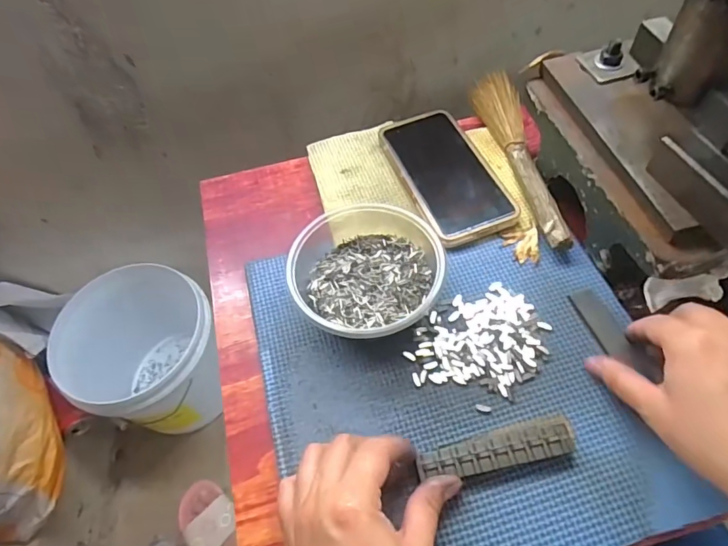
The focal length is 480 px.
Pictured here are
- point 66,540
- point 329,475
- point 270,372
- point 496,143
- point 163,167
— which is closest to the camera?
point 329,475

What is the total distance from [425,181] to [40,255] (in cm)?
80.8

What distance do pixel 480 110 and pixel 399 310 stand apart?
0.267 m

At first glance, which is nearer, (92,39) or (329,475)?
(329,475)

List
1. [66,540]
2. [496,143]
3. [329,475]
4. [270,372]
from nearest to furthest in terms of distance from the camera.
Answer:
[329,475], [270,372], [496,143], [66,540]

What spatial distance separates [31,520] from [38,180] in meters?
0.540

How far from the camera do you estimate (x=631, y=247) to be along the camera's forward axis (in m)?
0.339

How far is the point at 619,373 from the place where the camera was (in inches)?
12.41

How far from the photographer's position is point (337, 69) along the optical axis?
629mm

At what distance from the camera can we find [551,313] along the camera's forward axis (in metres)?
0.369

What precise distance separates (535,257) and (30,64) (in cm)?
60.9

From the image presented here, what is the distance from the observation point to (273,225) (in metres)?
0.459

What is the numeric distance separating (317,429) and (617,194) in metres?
0.269

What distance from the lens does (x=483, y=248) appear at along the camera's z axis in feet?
1.336

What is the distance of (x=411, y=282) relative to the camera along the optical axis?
1.185 ft

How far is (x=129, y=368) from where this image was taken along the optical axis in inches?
41.80

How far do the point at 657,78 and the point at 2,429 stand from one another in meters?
0.927

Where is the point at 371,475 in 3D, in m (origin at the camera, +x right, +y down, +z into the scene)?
(0.004, 0.109, 0.262)

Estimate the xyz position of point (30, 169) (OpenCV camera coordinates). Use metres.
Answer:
(-0.505, -0.157, 0.733)

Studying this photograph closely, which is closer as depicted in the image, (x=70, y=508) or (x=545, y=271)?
(x=545, y=271)

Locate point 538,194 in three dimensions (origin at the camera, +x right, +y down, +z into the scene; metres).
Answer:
(0.149, -0.067, 0.414)

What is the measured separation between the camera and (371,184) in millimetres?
461
